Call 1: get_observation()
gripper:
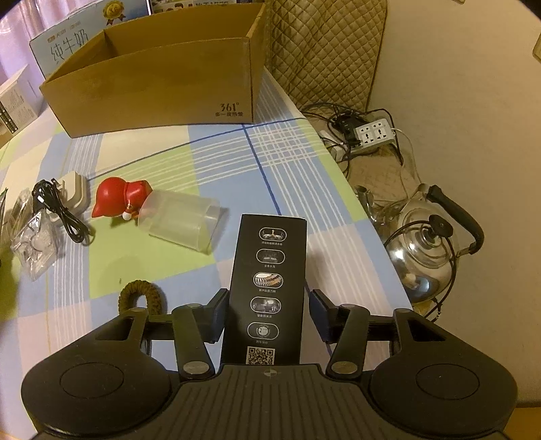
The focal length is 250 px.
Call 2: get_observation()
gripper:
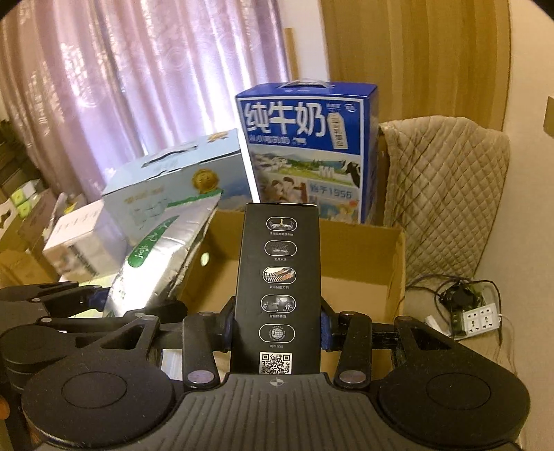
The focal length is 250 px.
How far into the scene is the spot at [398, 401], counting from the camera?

4.5 centimetres

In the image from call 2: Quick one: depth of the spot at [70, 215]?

49.8 centimetres

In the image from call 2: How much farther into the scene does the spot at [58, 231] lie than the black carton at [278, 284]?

34.4 centimetres

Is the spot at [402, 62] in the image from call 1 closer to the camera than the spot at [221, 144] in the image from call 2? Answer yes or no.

no

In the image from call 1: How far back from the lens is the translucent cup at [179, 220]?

22.5 centimetres

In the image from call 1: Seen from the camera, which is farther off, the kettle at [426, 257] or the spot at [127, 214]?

the kettle at [426, 257]

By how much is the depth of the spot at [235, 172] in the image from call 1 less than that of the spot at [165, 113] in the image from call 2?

86.7 centimetres

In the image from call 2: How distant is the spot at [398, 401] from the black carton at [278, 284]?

7.8 centimetres

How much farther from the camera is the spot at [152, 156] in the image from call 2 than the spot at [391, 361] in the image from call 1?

39.7 centimetres

